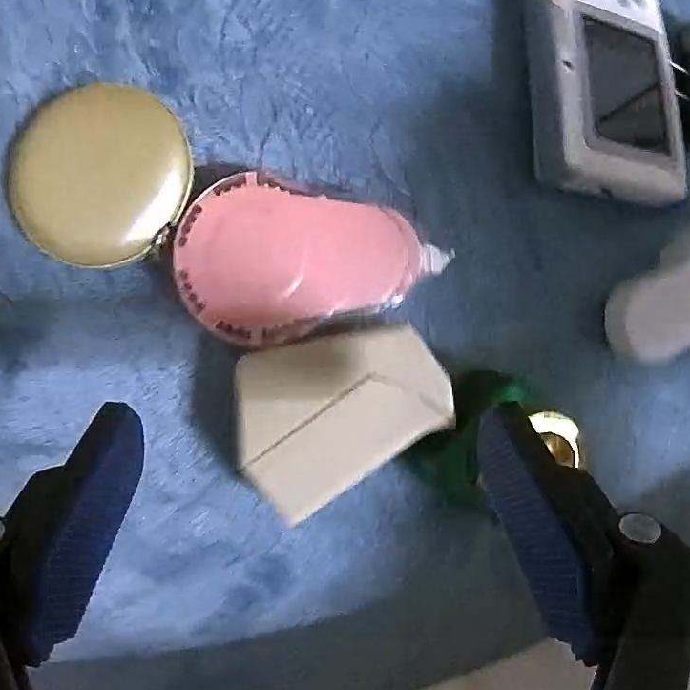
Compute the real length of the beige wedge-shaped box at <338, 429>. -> 58 mm
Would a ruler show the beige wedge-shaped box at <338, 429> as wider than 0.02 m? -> Yes
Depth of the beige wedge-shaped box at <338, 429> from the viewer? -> 146 mm
